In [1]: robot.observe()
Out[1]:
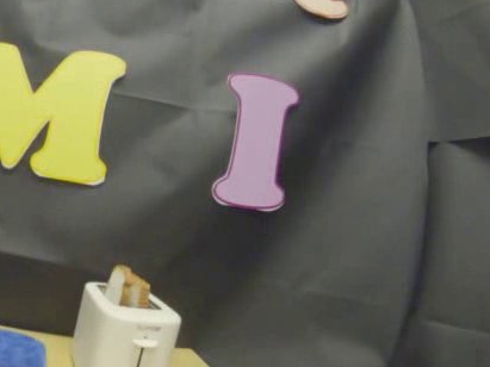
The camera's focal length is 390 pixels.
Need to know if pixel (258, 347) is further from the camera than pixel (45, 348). Yes
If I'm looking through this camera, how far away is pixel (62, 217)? 26.5 inches
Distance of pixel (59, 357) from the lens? 22.3 inches
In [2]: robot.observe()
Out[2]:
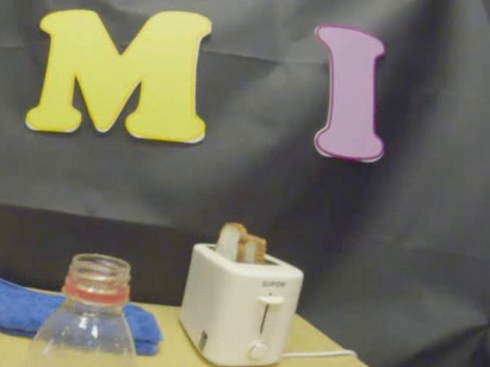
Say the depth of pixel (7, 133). 26.9 inches
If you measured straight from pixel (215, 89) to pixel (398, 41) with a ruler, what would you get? 18.1 inches
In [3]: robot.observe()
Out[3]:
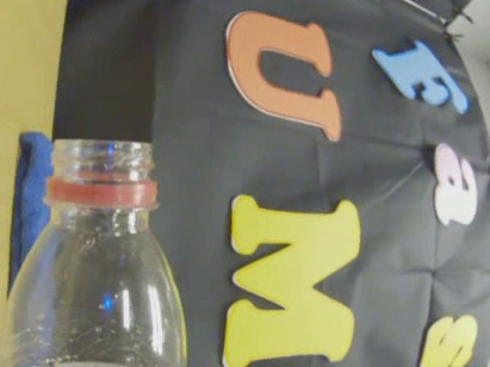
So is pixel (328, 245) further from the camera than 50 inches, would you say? No
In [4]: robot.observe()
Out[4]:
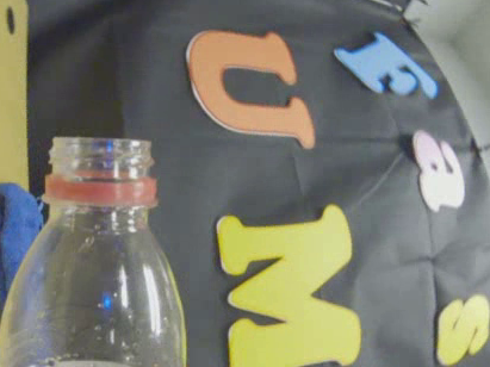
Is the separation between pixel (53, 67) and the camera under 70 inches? Yes
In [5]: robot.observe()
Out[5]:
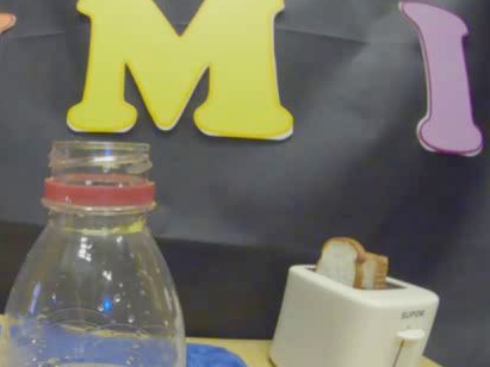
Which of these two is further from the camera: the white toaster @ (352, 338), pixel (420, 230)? Pixel (420, 230)
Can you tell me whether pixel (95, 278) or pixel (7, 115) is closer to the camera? Pixel (95, 278)
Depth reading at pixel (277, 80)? 24.1 inches
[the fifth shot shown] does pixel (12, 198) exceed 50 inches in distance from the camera No
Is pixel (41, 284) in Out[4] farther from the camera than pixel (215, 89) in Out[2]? No
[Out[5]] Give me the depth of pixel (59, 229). 3.8 inches
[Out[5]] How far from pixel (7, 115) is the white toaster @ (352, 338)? 26.5 inches
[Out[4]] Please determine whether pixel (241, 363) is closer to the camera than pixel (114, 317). No
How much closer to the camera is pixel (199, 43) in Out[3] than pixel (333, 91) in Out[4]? 8.9 inches
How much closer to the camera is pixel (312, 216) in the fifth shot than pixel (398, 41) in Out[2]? 7.0 inches
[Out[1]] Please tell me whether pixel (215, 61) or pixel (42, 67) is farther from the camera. Pixel (215, 61)
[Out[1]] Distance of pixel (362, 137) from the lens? 33.2 inches
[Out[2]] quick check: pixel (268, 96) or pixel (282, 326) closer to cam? Pixel (282, 326)
